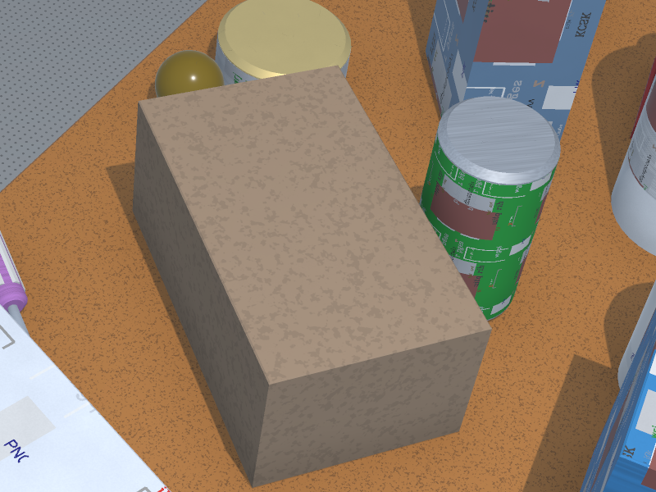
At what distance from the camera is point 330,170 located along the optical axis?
2.776ft

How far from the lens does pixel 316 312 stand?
77.9cm

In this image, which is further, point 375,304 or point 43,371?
point 375,304

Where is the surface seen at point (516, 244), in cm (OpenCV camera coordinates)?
(10.2, -0.1, 85.7)

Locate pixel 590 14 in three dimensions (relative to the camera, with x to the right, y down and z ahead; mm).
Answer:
(153, -135, 923)

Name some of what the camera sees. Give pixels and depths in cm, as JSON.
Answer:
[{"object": "box", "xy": [303, 273], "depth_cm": 79.5}]

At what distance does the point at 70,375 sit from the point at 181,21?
1469 millimetres

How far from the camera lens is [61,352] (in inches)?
33.65

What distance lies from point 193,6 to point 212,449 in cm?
153.4

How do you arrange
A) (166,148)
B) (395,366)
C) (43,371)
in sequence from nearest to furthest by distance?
1. (43,371)
2. (395,366)
3. (166,148)

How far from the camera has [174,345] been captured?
86.7cm

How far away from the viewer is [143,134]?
2.853 ft

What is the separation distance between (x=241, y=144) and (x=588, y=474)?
0.252m

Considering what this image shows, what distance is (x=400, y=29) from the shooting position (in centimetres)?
107.3

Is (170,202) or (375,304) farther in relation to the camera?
(170,202)

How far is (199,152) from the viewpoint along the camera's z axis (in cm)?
84.3

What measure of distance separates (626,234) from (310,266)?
256mm

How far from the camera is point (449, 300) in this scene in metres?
0.795
